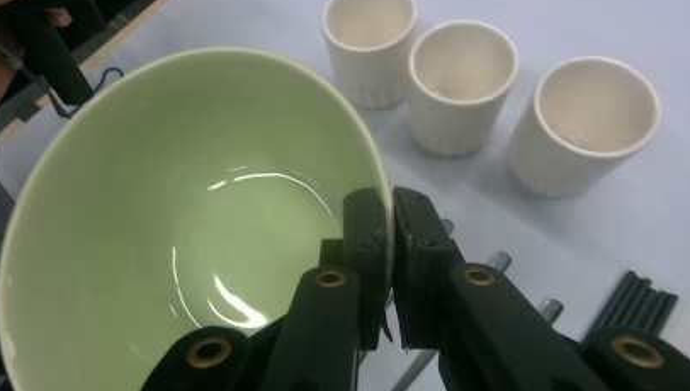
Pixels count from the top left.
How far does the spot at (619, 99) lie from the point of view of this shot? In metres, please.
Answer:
Around 0.206 m.
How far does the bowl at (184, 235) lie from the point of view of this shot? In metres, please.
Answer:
Around 0.175 m.
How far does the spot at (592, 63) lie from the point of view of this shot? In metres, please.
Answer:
Around 0.201 m.
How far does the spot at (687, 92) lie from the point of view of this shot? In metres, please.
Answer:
Around 0.256 m.
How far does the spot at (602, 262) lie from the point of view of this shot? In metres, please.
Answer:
Around 0.226 m.
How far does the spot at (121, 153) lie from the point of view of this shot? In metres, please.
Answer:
Around 0.149 m.
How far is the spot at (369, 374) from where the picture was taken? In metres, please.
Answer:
Estimated at 0.224 m.
